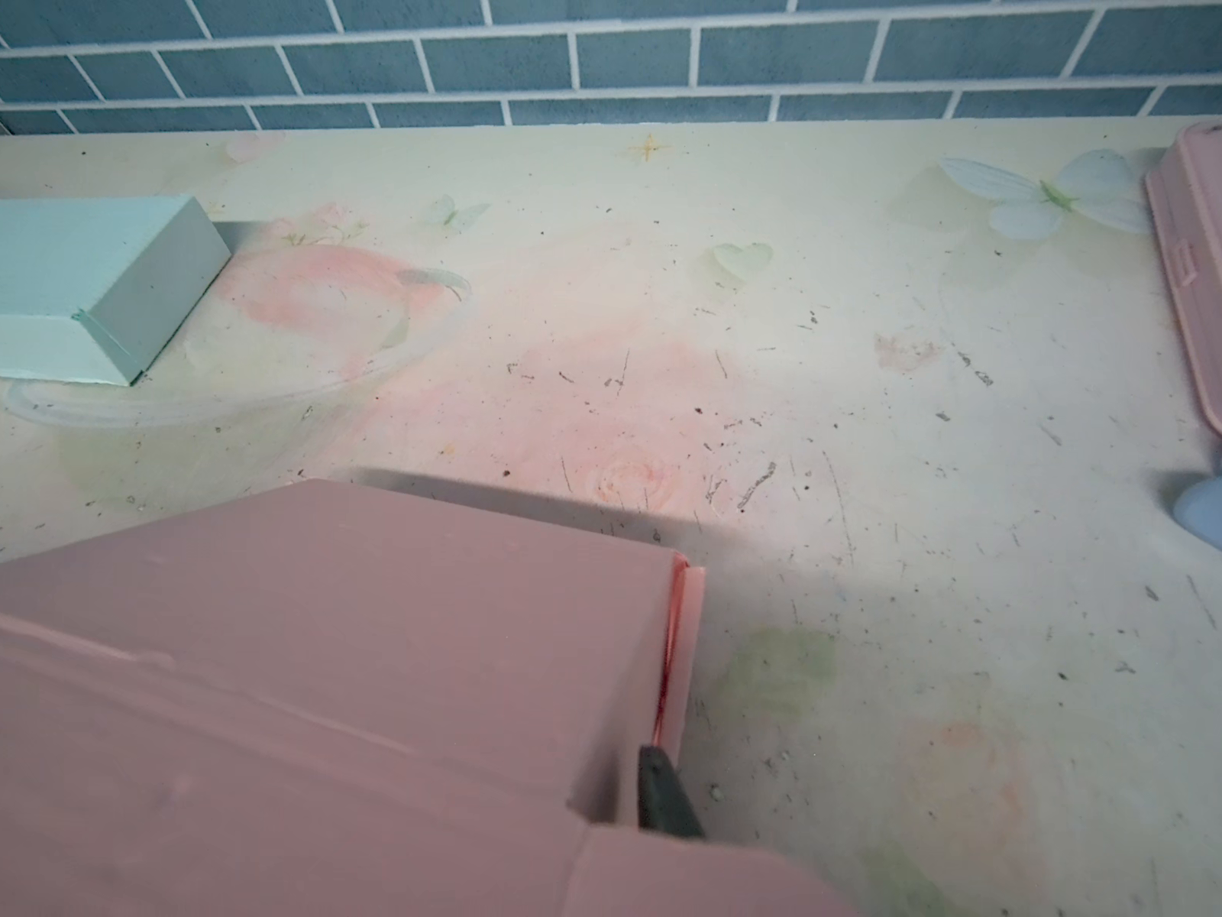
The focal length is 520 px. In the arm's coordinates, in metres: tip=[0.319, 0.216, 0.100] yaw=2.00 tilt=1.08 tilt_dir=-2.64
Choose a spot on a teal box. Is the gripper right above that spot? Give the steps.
Teal box: at (55, 288)
Spot straight below the gripper: (584, 776)
Gap right in the picture ≈ -0.293 m
Gap up in the picture ≈ 0.229 m
Picture right, in the arm's axes = (cos(yaw), sin(yaw)) = (cos(2.00), sin(2.00)) = (-0.416, 0.909)
Picture up, in the arm's axes = (-sin(yaw), cos(yaw)) = (-0.909, -0.416)
Move = gap right × picture right + gap up × picture up = -0.293 × (-0.416, 0.909) + 0.229 × (-0.909, -0.416) = (-0.086, -0.362) m
Goal = tip + move = (0.319, 0.216) + (-0.086, -0.362) = (0.233, -0.146) m
Distance to move = √((-0.086)² + (-0.362)²) = 0.372 m
Lined up (within 0.02 m)? 0.372 ≥ 0.02, so no
